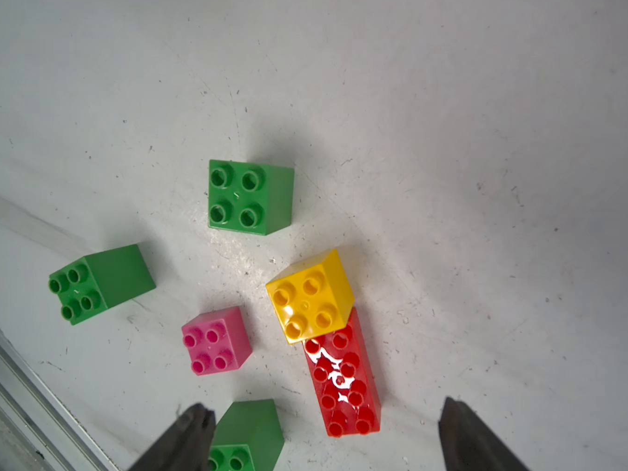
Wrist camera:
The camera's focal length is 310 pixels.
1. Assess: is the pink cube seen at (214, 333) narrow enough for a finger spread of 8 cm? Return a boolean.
true
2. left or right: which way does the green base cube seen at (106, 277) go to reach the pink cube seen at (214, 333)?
right
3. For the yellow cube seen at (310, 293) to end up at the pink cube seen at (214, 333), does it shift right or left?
left
